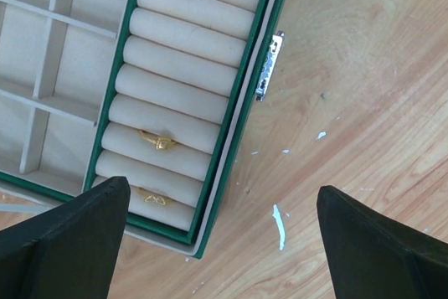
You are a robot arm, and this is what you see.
Prompt: Would the tool's pointing direction hit within 0.8 in of the silver clasp at <278, 38>? Yes or no?
Response: no

Prompt: The silver clasp at <278, 38>: how far in front of the fingers, along the direction the hand points? Answer in a sentence.
Response: The fingertips would draw level with the silver clasp at <278, 38> after a forward move of 3.1 in.

Prompt: Determine whether the box at <38, 2> is within 5 in of the end-effector fingertips. Yes or no?
Response: no

